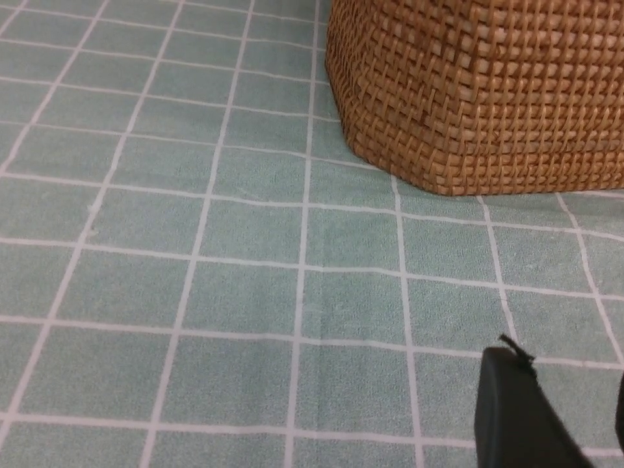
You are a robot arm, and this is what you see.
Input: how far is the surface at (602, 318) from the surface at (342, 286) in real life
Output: around 12.2 centimetres
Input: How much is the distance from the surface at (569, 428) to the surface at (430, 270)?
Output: around 8.8 centimetres
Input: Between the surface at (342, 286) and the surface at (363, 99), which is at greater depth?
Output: the surface at (363, 99)
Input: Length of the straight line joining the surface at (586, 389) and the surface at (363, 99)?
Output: around 17.4 centimetres
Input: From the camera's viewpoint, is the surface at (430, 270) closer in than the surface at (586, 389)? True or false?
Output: false
